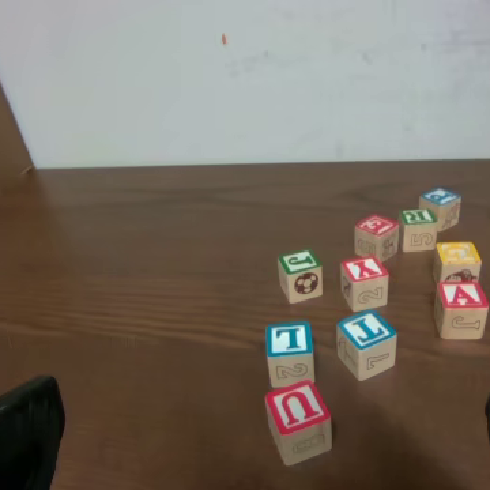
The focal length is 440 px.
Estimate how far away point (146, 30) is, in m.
0.572
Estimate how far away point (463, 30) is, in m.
0.503
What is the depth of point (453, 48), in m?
0.514
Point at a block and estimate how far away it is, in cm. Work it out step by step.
Location: (366, 339)
Edges: (353, 316), (381, 372)
Size in pixels = √((381 - 353)² + (372 - 316)²) = 63 px
Actual size ≈ 4.2 cm
Depth = focal length · actual size / size in pixels = 440 · 4.2 / 63 = 29.3 cm
